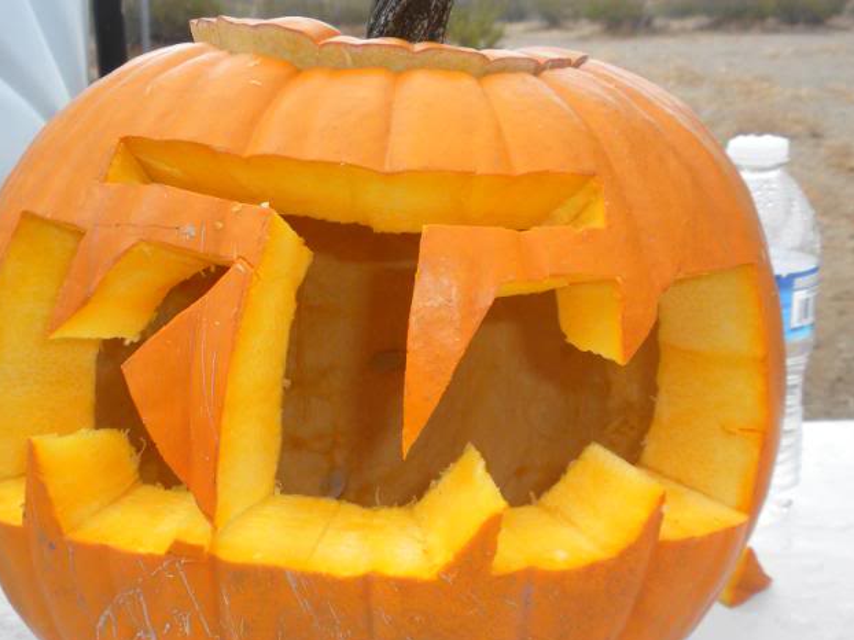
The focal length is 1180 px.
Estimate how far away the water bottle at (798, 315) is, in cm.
62.7
